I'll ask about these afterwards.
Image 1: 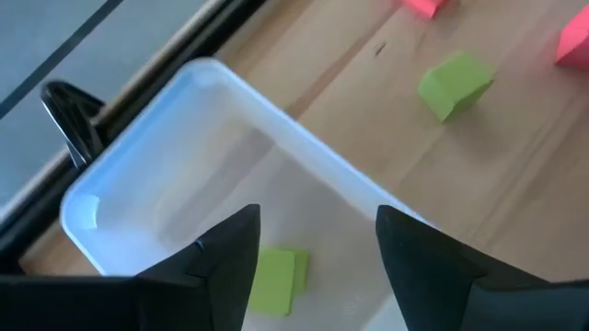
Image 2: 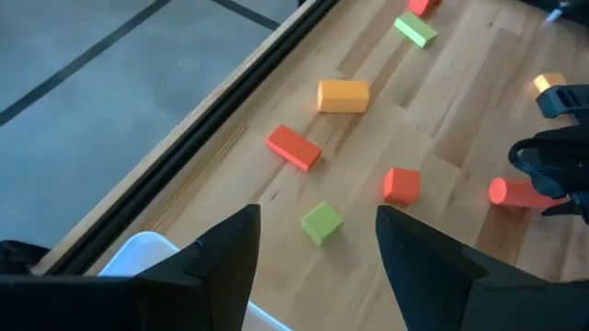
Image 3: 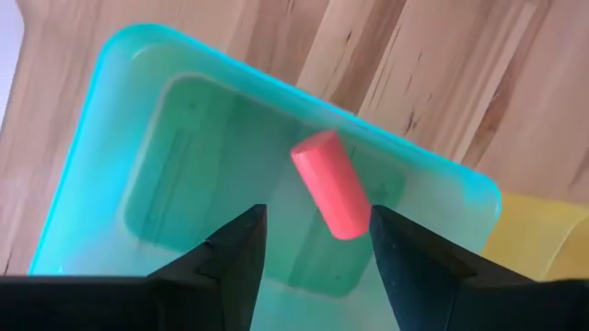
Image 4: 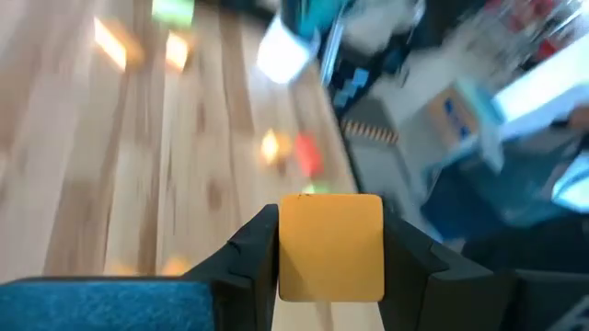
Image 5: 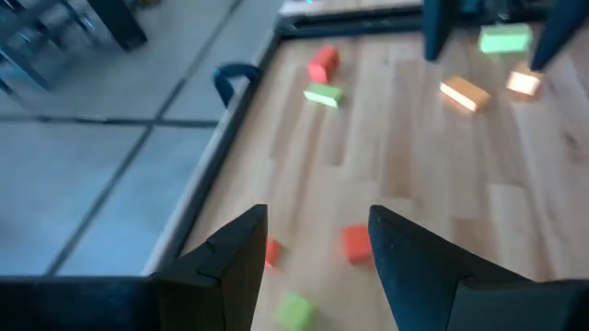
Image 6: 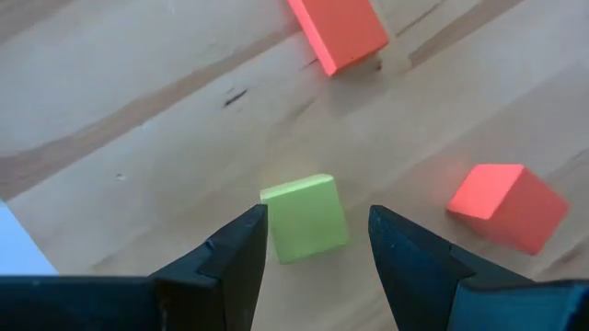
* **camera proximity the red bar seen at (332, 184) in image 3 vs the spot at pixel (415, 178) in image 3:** The red bar seen at (332, 184) in image 3.
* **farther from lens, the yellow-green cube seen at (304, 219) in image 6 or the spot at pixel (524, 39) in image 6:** The spot at pixel (524, 39) in image 6.
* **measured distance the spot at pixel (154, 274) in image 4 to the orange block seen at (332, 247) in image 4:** 28 centimetres.
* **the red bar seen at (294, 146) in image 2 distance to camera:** 35 centimetres.
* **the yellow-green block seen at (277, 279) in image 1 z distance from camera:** 15 centimetres.
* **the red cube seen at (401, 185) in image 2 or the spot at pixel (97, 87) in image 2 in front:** The red cube seen at (401, 185) in image 2.
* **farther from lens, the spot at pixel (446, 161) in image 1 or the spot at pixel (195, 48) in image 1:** The spot at pixel (195, 48) in image 1.
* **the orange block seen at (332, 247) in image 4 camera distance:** 8 centimetres.
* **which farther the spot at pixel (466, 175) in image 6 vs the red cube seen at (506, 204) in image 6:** The spot at pixel (466, 175) in image 6.
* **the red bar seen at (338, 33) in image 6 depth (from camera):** 13 centimetres.
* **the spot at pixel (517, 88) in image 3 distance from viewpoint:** 21 centimetres.
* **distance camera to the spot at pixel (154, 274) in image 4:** 30 centimetres.
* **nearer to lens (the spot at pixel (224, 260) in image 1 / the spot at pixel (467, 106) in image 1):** The spot at pixel (224, 260) in image 1.
